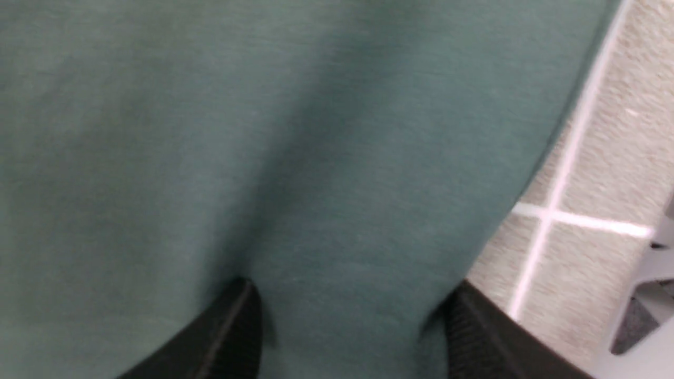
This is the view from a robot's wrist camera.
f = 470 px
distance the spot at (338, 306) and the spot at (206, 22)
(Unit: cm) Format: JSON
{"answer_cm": 6.7}
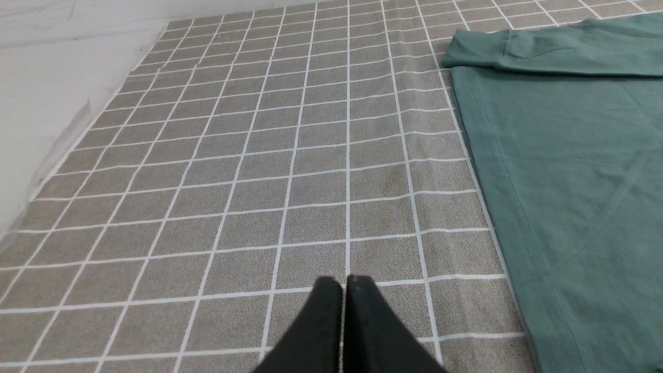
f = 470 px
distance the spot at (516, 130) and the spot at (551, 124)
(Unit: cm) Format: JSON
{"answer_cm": 2.8}
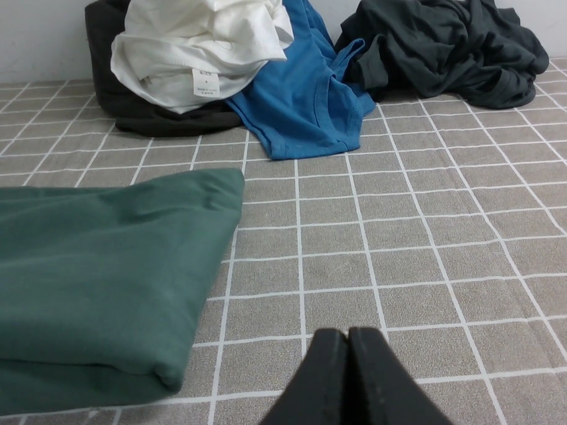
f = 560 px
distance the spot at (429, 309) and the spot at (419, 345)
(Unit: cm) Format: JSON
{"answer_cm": 3.1}
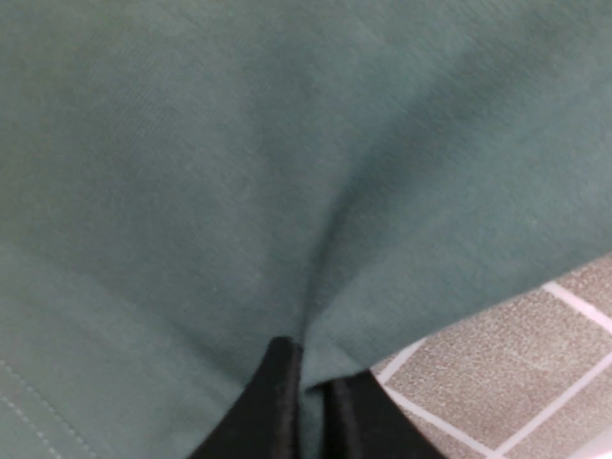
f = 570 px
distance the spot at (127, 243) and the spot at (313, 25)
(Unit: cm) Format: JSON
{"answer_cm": 6.1}
